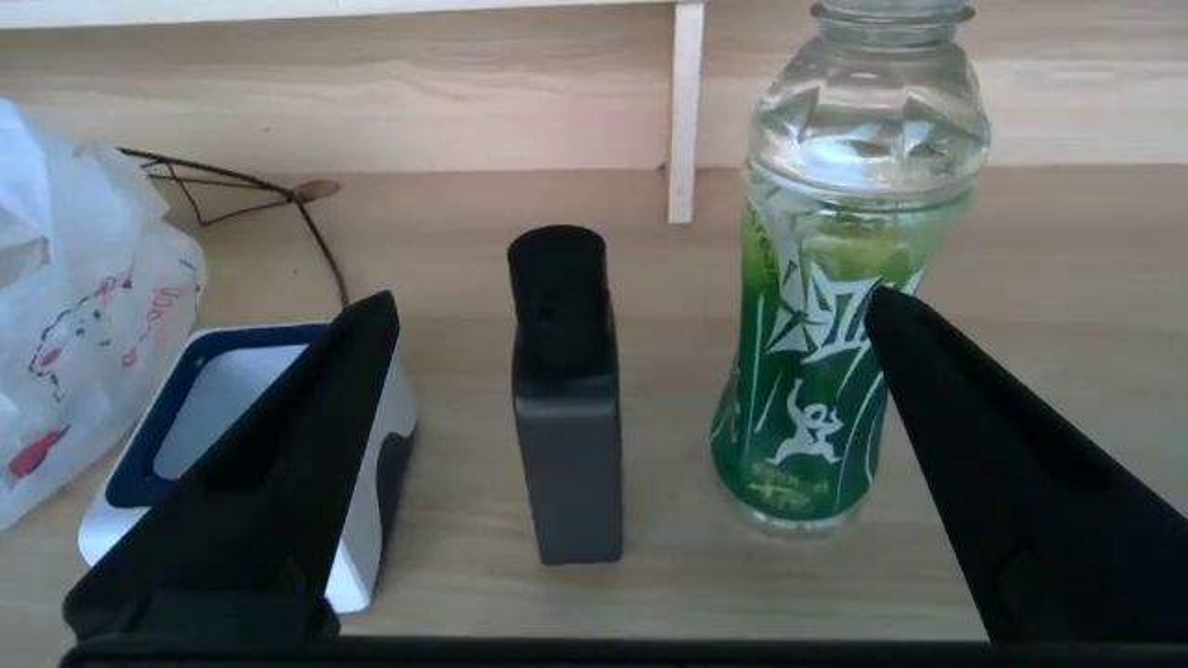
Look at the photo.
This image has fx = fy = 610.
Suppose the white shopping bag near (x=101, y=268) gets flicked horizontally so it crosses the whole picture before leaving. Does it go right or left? right
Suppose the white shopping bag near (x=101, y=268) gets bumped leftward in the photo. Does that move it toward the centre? no
